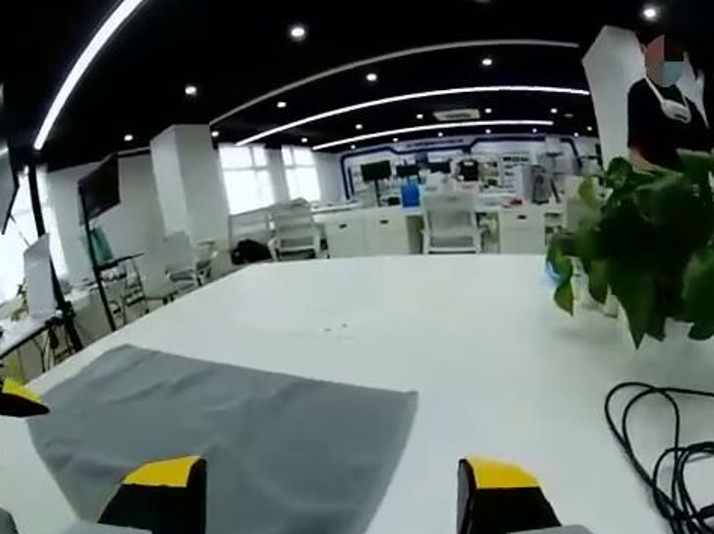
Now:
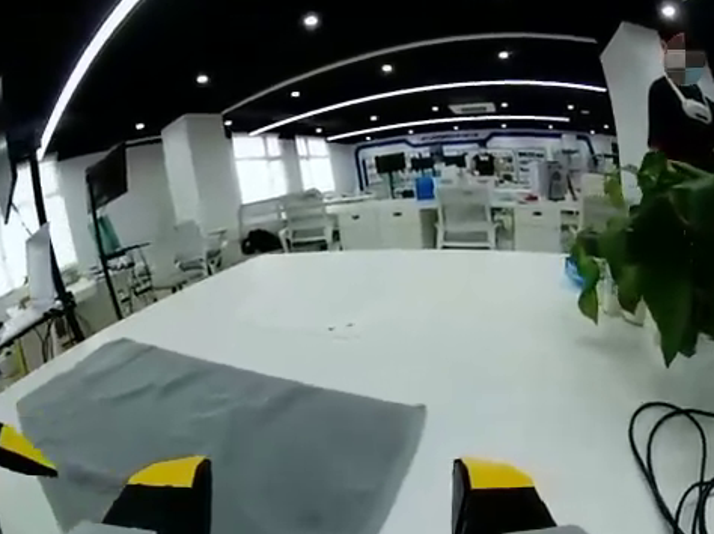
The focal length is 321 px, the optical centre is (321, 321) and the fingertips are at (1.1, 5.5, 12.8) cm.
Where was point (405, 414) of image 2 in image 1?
[399, 400]
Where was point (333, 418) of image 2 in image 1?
[334, 406]
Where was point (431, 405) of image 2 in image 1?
[422, 391]
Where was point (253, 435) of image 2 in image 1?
[263, 423]
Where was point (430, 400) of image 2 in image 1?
[420, 387]
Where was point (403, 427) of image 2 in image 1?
[397, 411]
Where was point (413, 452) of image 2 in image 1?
[407, 433]
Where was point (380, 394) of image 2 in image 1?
[374, 384]
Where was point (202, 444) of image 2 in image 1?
[210, 436]
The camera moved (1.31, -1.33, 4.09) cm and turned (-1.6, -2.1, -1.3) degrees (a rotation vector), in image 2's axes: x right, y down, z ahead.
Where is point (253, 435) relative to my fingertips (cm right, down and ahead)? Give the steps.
Match in image 1: (263, 423)
Lens distortion: small
With the camera's turn undone = (263, 423) rotated by (1.6, 2.1, 1.3) degrees = (273, 411)
Shift in y = 411 - 435 = -24 px
Pixels from centre = 411 - 321 = 90 px
Depth = (focal length * move down - pixels from centre * move ahead) / shift = (321 * (-1.33) - 90 * 4.09) / (-24) = (-426.93 - 368.1) / (-24) = -795.03 / (-24) = 33.1 cm
Right of the camera ≈ -7.4 cm
Down from the camera ≈ 12.6 cm
Offset = (right, down, depth) - fingertips = (-7.4, 12.6, 33.1) - (1.1, 5.5, 12.8) = (-8.5, 7.1, 20.3) cm
If I closed now, would that point be between the fingertips? no
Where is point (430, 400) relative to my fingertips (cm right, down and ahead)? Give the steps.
Match in image 1: (420, 387)
Lens distortion: too large to triangulate
Depth by eye ≈ 33.1 cm
Right of the camera ≈ 12.0 cm
Down from the camera ≈ 8.8 cm
Offset = (right, down, depth) - fingertips = (12.0, 8.8, 33.1) - (1.1, 5.5, 12.8) = (10.9, 3.3, 20.3) cm
If I closed now, would that point be between the fingertips? no
